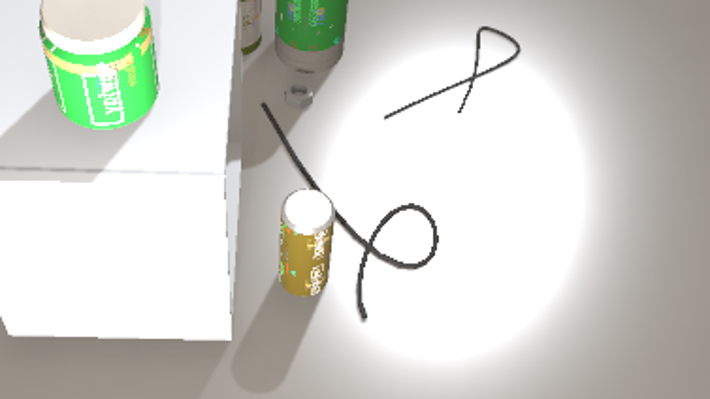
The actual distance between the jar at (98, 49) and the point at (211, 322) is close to thirty-five centimetres.
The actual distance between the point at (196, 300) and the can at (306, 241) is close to twelve centimetres.
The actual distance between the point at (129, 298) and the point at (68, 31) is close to thirty-one centimetres.
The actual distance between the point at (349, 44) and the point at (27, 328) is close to fifty-three centimetres.
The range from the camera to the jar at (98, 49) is seventy-six centimetres.
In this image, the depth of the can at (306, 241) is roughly ninety-eight centimetres.
